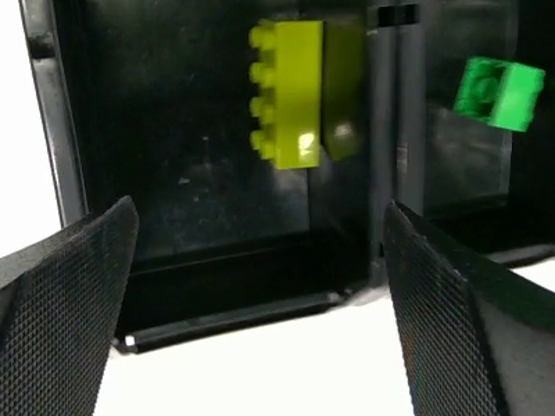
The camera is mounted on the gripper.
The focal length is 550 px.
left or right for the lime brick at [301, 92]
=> right
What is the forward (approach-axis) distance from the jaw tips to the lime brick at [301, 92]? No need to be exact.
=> about 8 cm
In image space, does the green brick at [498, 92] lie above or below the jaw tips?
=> above
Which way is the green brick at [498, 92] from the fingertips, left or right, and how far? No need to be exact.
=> right: 11 cm
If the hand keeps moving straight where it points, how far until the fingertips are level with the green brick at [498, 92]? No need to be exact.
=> about 11 cm
